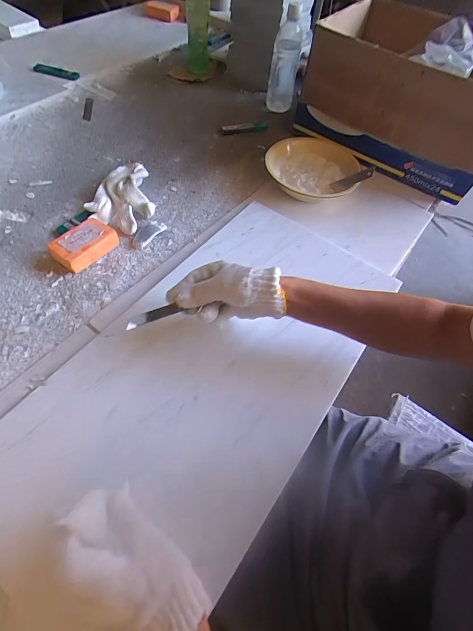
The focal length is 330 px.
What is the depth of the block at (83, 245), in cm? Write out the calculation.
Edges: (58, 262), (111, 227)
Actual span ≈ 10.5 cm
Apparent span = sqrt((111 - 58)^2 + (262 - 227)^2) = 64 px
Distance from the camera = focal length * actual span / apparent span = 330 * 10.5 / 64 = 54.1 cm
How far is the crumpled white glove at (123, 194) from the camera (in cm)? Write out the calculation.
Edges: (142, 164), (99, 220)
Actual span ≈ 13.1 cm
Apparent span = sqrt((142 - 99)^2 + (220 - 164)^2) = 71 px
Distance from the camera = focal length * actual span / apparent span = 330 * 13.1 / 71 = 60.9 cm
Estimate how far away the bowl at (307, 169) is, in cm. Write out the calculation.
Edges: (264, 158), (361, 169)
Actual span ≈ 19.9 cm
Apparent span = sqrt((361 - 264)^2 + (169 - 158)^2) = 98 px
Distance from the camera = focal length * actual span / apparent span = 330 * 19.9 / 98 = 67.0 cm
